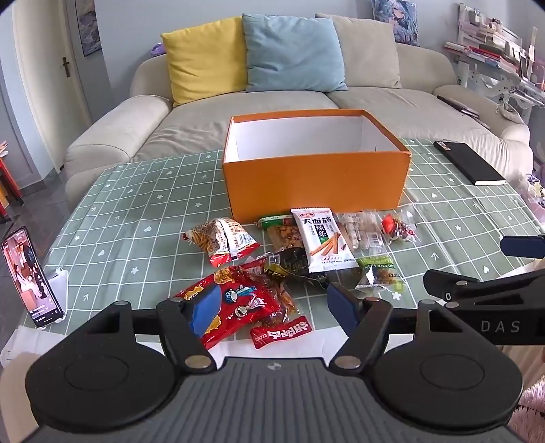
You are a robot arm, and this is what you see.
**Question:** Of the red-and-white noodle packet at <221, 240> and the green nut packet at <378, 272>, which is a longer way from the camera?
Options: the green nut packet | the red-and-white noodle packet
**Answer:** the red-and-white noodle packet

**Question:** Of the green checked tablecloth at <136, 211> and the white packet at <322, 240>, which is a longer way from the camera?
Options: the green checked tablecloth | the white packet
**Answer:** the green checked tablecloth

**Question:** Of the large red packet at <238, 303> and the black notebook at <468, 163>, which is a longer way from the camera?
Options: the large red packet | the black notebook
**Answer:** the black notebook

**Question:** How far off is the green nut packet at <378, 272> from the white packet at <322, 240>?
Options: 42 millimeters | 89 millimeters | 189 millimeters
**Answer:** 89 millimeters

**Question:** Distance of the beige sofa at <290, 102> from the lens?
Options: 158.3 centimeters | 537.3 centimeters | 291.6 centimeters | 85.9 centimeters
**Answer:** 85.9 centimeters

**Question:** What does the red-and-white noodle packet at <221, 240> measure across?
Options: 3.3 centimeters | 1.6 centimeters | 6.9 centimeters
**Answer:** 6.9 centimeters

